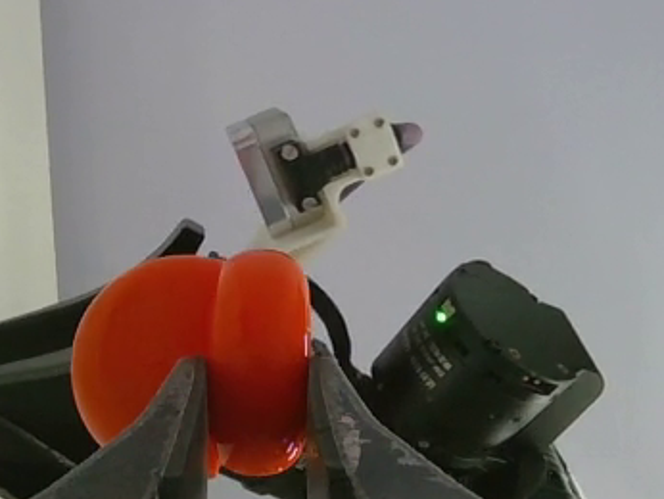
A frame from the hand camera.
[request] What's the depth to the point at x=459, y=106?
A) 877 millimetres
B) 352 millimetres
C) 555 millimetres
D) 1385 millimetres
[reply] A
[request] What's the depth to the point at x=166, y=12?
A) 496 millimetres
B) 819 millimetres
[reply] B
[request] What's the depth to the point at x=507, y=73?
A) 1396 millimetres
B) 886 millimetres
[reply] B
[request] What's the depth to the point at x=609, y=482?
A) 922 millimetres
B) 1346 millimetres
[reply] A
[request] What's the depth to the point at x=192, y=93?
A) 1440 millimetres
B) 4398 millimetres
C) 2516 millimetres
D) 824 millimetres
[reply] D
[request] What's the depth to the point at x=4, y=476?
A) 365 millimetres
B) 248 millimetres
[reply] B
